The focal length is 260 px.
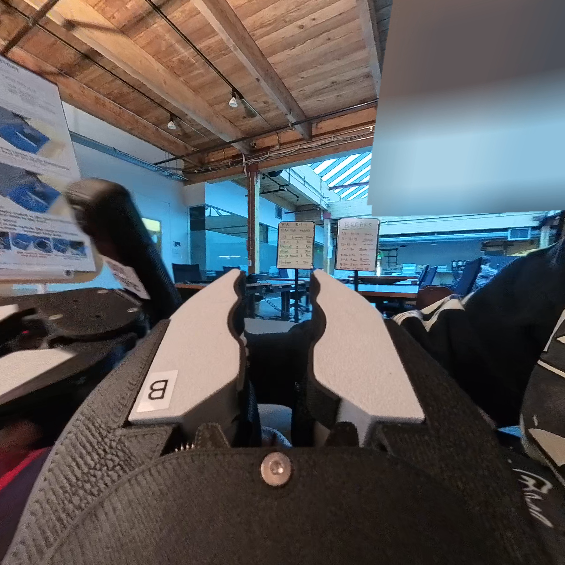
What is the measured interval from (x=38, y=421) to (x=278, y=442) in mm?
182

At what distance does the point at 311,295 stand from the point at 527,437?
0.653 feet

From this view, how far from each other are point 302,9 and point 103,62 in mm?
2496

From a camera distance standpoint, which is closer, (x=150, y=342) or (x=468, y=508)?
(x=468, y=508)

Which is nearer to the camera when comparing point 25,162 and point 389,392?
point 389,392

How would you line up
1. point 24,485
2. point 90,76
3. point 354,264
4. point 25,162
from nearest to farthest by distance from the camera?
point 24,485 → point 25,162 → point 354,264 → point 90,76

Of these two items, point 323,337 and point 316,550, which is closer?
point 316,550

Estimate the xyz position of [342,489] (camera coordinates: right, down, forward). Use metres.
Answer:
(0.011, 0.037, 0.045)

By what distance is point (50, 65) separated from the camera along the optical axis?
10.870 feet

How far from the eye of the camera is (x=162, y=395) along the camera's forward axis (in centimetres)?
6.6

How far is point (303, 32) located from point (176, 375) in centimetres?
391.2

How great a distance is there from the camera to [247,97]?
12.877ft

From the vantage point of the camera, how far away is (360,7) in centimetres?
233.3

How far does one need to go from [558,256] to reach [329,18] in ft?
11.995

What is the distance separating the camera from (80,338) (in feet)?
0.488

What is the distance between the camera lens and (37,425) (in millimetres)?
121

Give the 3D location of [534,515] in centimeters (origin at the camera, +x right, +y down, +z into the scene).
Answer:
(15.9, 14.8, 15.9)

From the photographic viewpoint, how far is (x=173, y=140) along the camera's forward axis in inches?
198.04

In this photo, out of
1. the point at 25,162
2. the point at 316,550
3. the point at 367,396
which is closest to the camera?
the point at 316,550

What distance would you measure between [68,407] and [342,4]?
3.717m

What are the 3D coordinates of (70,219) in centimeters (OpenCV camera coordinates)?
(-43.0, -12.6, 52.5)

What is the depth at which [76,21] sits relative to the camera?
8.213 ft

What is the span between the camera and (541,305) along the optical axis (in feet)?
0.691
